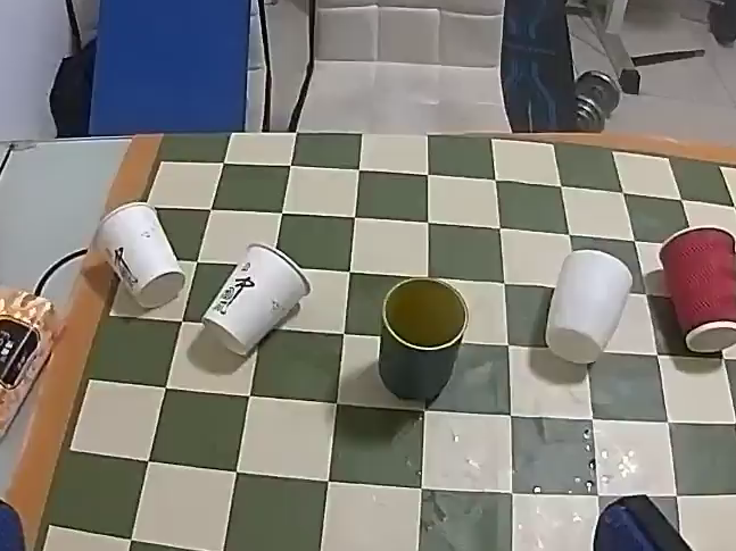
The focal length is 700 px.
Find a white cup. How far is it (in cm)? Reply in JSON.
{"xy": [594, 286], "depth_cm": 61.1}
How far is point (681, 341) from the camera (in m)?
0.65
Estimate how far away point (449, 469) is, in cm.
58.5
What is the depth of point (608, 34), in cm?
213.9
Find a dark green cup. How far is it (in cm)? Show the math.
Pixel: (423, 311)
Endpoints: (410, 400), (431, 278)
Apparent size = √((431 - 410)² + (400 - 278)²) = 124 px
True size ≈ 11.0 cm
Depth = focal length × true size / apparent size = 700 × 11.0 / 124 = 62.1 cm
